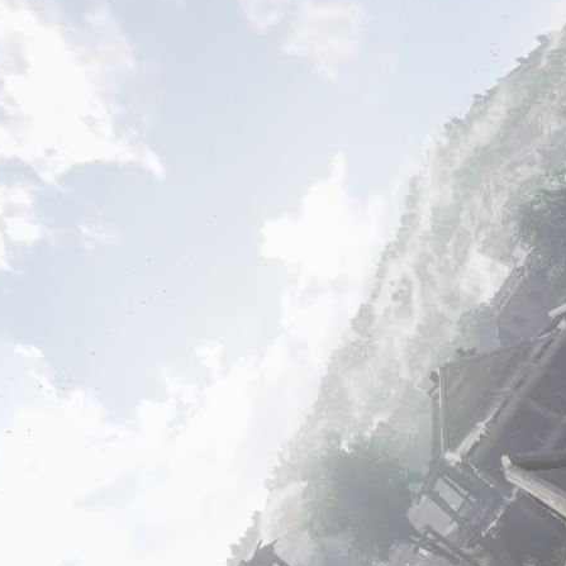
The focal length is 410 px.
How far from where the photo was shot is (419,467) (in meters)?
72.1

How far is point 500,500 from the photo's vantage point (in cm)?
2112

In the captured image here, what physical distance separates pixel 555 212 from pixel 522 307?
7.48m

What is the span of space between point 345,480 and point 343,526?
3495 mm

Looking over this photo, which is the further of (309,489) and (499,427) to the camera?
(309,489)

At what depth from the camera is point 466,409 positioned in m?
24.3

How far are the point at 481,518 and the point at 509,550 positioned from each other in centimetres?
408

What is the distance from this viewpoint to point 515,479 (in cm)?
1029

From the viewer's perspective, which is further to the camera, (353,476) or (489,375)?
(353,476)

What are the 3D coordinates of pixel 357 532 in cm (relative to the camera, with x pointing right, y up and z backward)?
(558, -1882, -2951)

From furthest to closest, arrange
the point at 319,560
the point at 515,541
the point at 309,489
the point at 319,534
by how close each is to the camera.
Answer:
the point at 319,560
the point at 309,489
the point at 319,534
the point at 515,541

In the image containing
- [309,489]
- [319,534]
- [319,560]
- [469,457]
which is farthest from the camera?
[319,560]

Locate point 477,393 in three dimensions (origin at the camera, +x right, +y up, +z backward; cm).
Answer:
(1172, -676, -2454)

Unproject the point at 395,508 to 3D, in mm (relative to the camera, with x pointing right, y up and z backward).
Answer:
(8646, -17467, -30512)

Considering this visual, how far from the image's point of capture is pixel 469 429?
23.4 m

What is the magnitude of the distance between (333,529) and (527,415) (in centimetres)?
1609

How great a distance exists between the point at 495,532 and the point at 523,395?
41.3 feet

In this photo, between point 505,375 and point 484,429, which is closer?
point 484,429

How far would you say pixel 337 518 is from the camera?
98.6 ft

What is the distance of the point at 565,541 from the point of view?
1823cm

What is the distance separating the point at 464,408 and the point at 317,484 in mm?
14179

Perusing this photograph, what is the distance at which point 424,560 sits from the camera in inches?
1420

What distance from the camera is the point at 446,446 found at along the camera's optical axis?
2356cm
